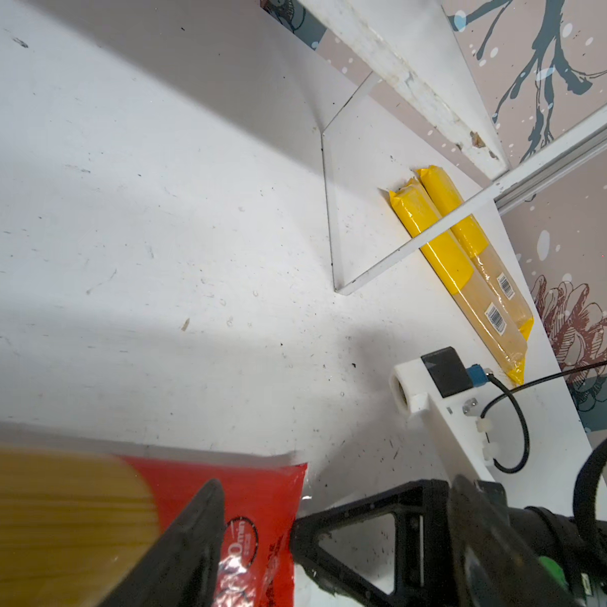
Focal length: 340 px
**Question:** Measure the sideways offset of the red-ended spaghetti packet from the jaws. Use meters. A rough figure will do. Tell me briefly.
**Answer:** Just about 0.04m to the left.

**Question:** How far is the red-ended spaghetti packet from me, looking through this camera? Use meters. A rough figure will do. Tell me briefly.
**Answer:** The red-ended spaghetti packet sits about 0.16m away.

